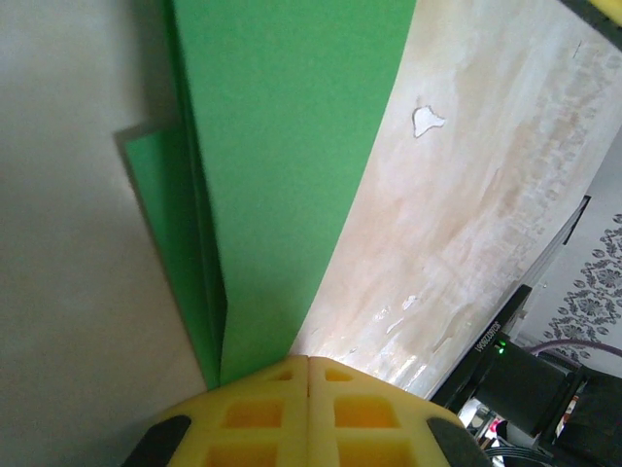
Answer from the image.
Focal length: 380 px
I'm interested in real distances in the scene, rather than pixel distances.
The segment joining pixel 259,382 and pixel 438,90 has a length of 7.4 centimeters.
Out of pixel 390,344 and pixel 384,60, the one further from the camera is pixel 390,344.
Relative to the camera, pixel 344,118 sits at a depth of 6.1 centimeters.
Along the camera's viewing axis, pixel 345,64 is 5.6 centimeters out.
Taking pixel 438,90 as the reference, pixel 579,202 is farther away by 36.0 centimeters.
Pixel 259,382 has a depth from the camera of 7.7 centimeters.
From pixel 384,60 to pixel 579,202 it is 49.4 centimeters.
